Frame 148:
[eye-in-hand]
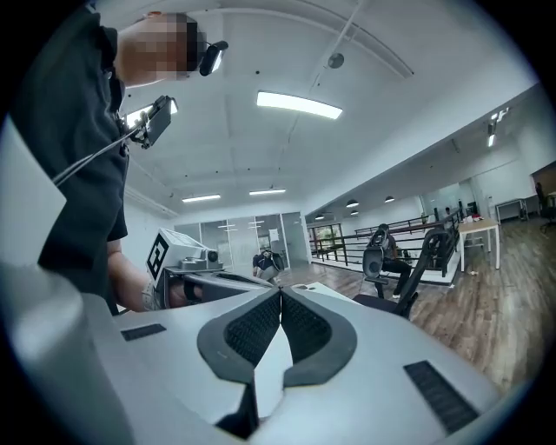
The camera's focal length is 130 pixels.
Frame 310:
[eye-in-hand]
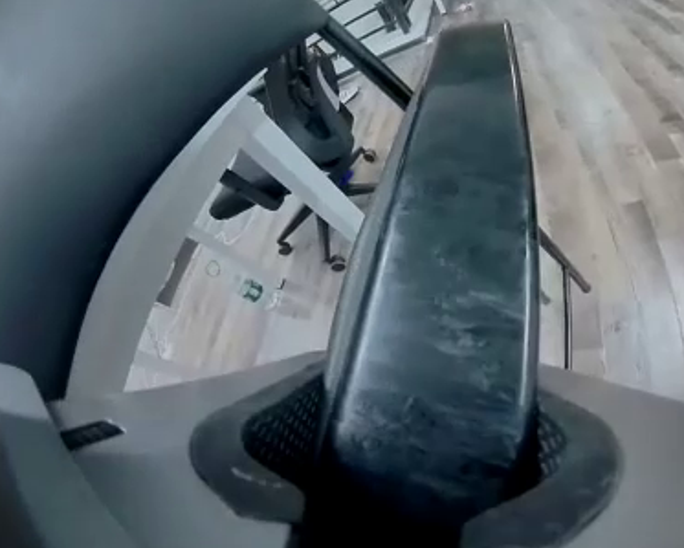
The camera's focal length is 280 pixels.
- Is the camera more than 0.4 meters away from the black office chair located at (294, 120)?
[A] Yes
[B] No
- A
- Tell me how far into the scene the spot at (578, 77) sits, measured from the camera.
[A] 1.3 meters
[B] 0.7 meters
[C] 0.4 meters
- B
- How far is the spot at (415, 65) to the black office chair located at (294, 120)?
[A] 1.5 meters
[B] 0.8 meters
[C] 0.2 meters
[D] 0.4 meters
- A
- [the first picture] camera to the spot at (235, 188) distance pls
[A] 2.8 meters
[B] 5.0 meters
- B
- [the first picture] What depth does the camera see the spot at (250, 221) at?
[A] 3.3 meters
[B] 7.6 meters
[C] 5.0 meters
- C
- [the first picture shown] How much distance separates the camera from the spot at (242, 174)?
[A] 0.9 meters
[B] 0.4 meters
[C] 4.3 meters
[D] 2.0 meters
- C
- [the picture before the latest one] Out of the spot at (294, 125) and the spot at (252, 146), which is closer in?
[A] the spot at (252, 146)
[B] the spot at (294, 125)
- B
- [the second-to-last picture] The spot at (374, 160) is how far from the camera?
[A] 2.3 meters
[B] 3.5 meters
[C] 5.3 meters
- A
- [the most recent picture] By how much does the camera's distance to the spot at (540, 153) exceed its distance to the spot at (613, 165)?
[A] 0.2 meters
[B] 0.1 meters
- A
